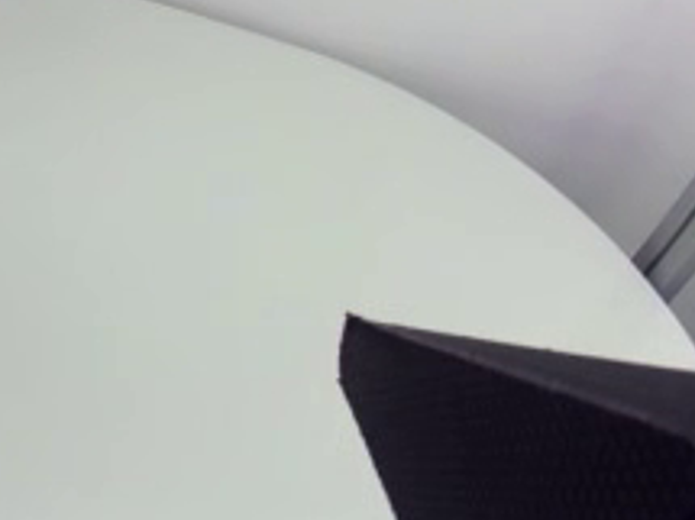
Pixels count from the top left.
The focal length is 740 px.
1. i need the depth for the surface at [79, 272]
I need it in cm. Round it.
It's roughly 47 centimeters from the lens.
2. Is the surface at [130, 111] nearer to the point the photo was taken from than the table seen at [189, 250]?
Nope
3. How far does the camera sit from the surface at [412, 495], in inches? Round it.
Estimated at 4 inches.
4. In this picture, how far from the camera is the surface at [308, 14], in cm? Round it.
Depth: 81 centimeters.
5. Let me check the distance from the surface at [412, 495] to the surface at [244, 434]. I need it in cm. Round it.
The distance is about 36 centimeters.
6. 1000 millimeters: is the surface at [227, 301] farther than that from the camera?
Nope
